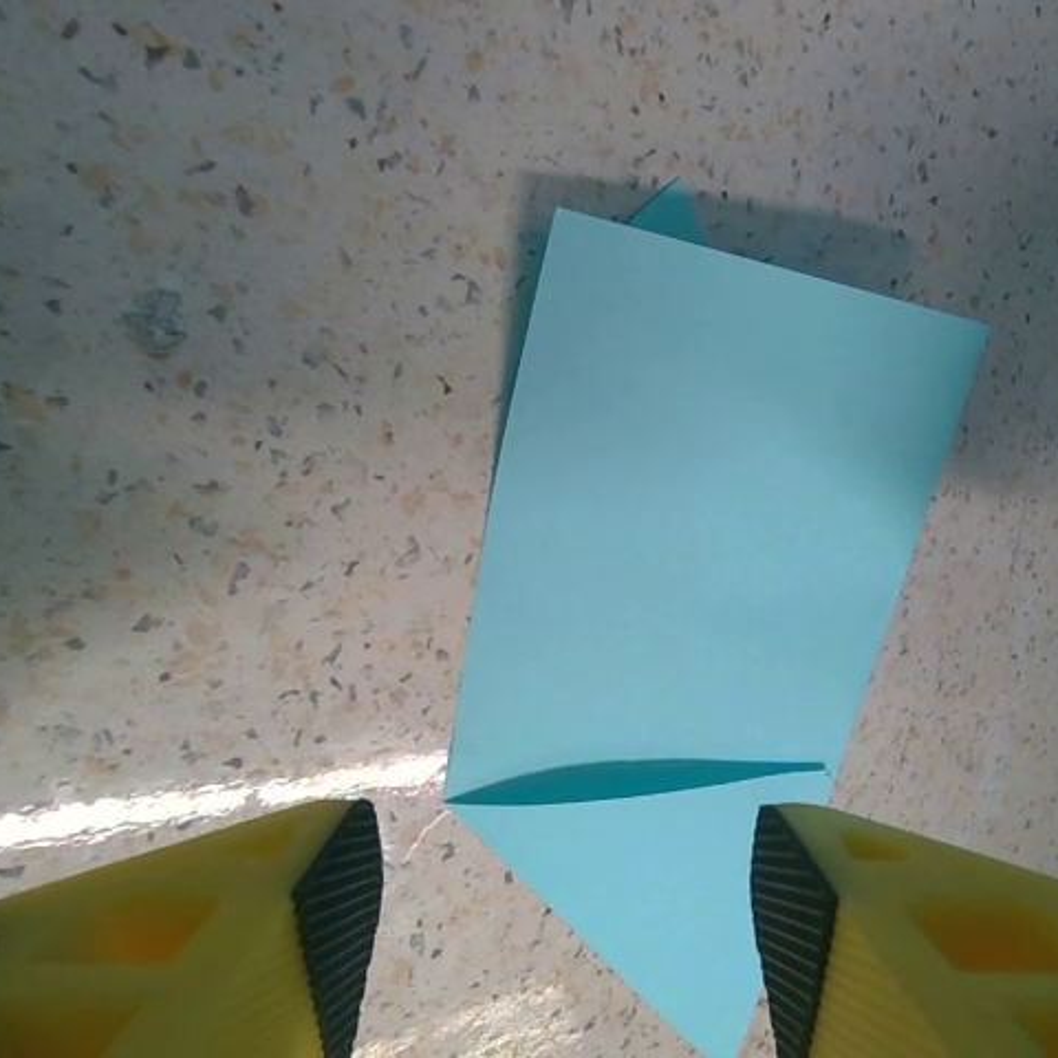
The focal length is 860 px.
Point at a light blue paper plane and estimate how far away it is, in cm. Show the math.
Pixel: (708, 508)
Edges: (555, 909), (774, 267)
Size in pixels = √((774 - 555)² + (909 - 267)²) = 678 px
Real size ≈ 13.6 cm
Distance = focal length · real size / size in pixels = 860 · 13.6 / 678 = 17.3 cm
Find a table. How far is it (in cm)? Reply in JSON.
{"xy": [113, 441], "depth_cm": 11.1}
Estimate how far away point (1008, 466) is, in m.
0.245
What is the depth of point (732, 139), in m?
0.159
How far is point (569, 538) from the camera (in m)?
0.156
